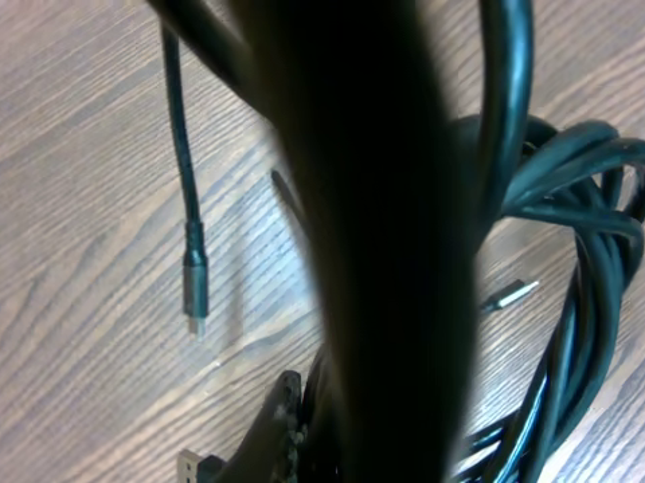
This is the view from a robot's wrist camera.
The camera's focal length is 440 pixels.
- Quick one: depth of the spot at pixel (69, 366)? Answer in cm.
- I'd say 28.9 centimeters.
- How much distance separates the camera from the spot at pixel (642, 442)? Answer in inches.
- Roughly 10.9 inches from the viewpoint.
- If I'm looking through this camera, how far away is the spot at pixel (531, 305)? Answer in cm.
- I'd estimate 29.5 centimeters.
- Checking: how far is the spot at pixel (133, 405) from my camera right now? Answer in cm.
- About 28.4 centimeters.
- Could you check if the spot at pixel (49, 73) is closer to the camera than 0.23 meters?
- No
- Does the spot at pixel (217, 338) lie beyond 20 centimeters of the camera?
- Yes
